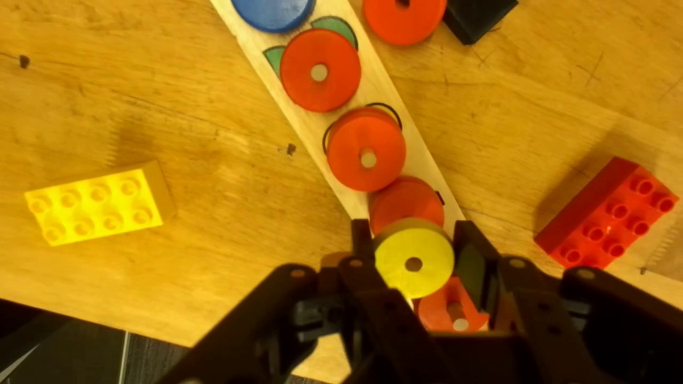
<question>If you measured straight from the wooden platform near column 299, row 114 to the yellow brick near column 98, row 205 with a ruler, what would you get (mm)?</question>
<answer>The distance is about 113 mm.</answer>
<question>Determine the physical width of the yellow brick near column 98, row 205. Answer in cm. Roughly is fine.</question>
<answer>Around 3 cm, I'd say.</answer>
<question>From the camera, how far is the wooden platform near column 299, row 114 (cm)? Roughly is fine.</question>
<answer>It's roughly 20 cm from the lens.</answer>
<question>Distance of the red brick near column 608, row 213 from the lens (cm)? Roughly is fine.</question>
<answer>Approximately 20 cm.</answer>
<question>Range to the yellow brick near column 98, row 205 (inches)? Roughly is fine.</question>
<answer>8 in from the camera.</answer>
